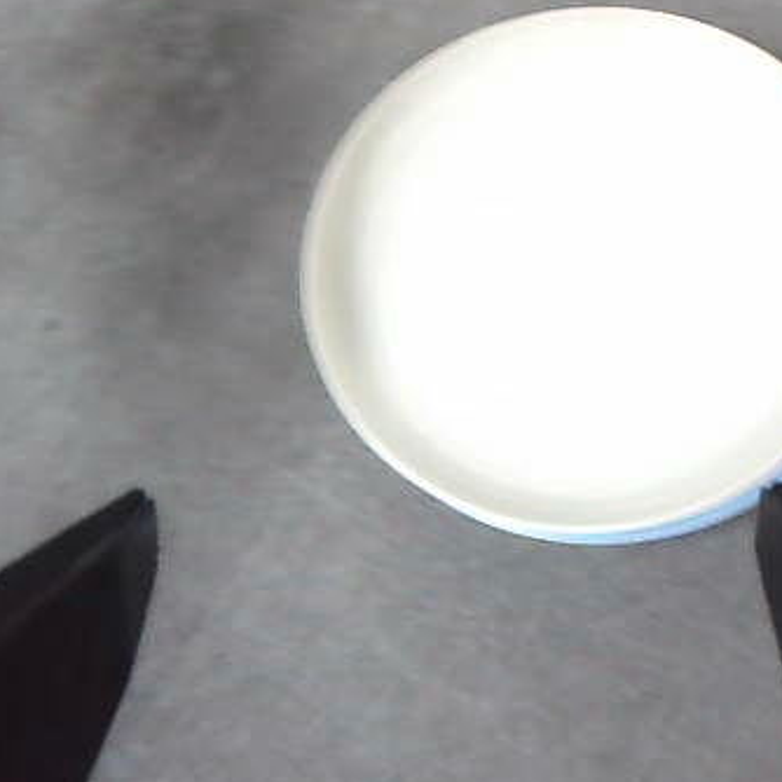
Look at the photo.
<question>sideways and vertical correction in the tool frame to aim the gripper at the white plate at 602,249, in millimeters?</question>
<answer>55 mm to the right, 67 mm down</answer>
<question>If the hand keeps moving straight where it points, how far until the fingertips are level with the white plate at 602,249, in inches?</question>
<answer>10.7 in</answer>
